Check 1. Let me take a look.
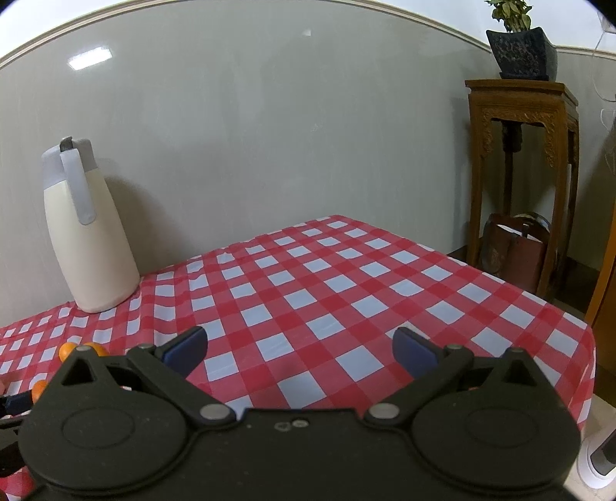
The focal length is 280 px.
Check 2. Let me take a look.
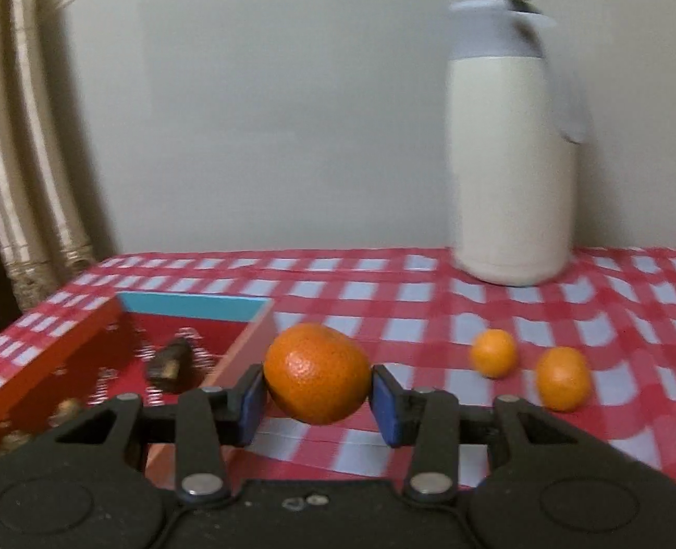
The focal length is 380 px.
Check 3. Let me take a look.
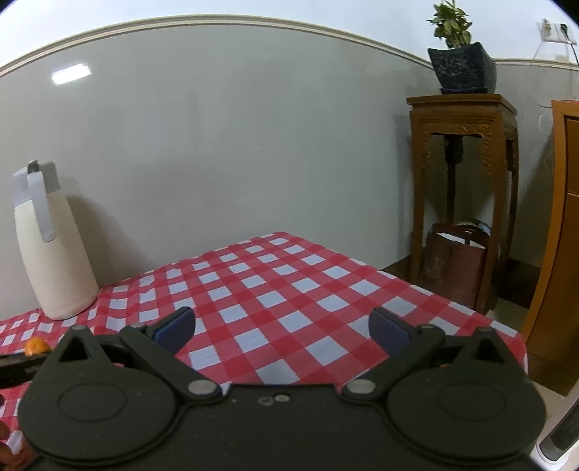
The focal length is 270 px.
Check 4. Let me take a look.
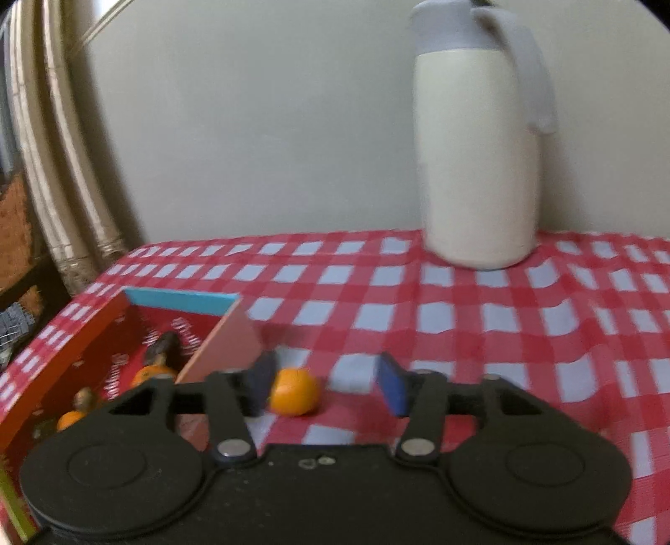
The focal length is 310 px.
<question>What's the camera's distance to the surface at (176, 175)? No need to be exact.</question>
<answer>0.51 meters</answer>
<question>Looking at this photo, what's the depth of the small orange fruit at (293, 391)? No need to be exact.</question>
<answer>0.19 meters</answer>
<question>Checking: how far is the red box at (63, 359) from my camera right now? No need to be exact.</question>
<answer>0.21 meters</answer>
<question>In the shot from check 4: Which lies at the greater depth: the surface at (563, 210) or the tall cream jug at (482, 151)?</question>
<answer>the surface at (563, 210)</answer>
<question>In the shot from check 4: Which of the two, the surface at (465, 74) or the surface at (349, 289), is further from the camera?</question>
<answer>the surface at (349, 289)</answer>
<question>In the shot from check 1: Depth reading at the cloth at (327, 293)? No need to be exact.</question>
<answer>0.35 meters</answer>
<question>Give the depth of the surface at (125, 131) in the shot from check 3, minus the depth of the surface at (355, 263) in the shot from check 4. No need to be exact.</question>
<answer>0.09 meters</answer>
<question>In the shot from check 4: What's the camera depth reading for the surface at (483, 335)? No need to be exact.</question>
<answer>0.22 meters</answer>
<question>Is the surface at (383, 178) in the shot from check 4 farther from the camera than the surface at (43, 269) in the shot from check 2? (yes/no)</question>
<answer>no</answer>
